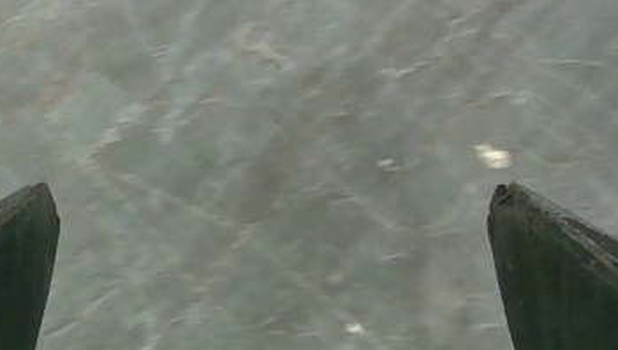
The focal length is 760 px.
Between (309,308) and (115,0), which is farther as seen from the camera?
(115,0)

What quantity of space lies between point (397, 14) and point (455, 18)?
0.020 meters

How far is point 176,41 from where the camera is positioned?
0.865 feet

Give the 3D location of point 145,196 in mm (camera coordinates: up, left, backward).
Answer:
(-7, 55, -253)

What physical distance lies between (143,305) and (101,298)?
1.4 cm

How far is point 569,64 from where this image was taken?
256 millimetres

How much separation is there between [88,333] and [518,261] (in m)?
0.157

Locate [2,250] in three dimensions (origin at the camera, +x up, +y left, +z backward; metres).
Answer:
(-0.012, 0.048, -0.119)

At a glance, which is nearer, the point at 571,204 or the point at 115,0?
the point at 571,204

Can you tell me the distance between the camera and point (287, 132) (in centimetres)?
25.5

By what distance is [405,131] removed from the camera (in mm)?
254

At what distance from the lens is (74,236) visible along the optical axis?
25.1cm

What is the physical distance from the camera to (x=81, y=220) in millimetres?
252

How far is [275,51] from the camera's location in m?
0.261

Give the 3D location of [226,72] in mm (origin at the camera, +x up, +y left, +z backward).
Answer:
(35, 29, -260)

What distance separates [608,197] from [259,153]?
0.113 metres

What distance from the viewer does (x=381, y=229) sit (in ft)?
0.812

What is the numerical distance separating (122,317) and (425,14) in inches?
5.63

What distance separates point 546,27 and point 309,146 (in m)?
0.091

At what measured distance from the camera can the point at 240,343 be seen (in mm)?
242
